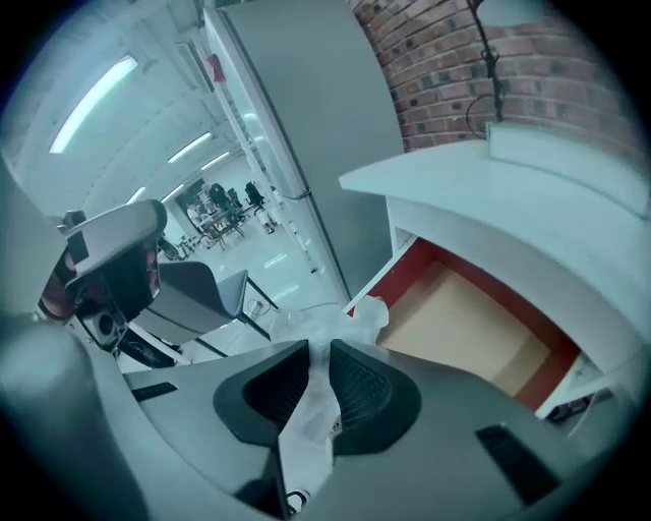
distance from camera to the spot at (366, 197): 61.0 cm
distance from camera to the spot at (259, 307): 129.4 cm
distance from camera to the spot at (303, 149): 42.8 cm
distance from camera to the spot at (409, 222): 19.7 cm
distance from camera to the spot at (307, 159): 45.0 cm
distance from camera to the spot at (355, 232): 68.1 cm
